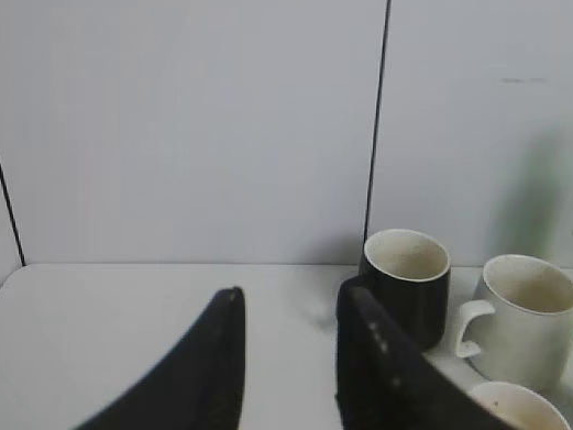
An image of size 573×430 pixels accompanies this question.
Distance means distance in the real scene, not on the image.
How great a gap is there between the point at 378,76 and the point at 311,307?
25.1 cm

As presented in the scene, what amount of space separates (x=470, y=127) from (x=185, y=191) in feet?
1.02

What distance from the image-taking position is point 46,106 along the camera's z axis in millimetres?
539

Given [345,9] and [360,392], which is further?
[345,9]

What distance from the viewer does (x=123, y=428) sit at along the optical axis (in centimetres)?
7.0

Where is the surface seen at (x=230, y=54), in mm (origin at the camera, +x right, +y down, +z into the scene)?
(-55, -157, 522)

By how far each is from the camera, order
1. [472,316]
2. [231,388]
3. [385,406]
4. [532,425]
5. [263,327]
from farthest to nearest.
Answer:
[263,327] → [472,316] → [532,425] → [231,388] → [385,406]

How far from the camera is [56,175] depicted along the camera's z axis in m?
0.57

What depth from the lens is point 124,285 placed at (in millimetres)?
602

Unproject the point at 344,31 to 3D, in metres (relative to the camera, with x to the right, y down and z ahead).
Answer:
(0.056, -0.177, 0.515)

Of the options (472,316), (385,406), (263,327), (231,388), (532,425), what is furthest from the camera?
(263,327)

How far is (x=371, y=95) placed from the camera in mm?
548

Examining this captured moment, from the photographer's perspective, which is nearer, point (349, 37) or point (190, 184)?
point (349, 37)

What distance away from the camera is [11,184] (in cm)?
57.6

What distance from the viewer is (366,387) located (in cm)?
9.1

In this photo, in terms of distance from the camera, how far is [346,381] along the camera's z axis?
10.7cm

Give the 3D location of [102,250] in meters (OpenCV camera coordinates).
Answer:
(-0.211, 0.040, 0.623)

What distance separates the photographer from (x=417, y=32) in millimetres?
516

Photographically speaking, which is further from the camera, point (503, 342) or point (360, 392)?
point (503, 342)

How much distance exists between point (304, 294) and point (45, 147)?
0.32m

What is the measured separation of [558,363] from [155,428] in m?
0.50

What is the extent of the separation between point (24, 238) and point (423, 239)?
1.431 feet

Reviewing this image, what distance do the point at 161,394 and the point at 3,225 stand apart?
0.58 m
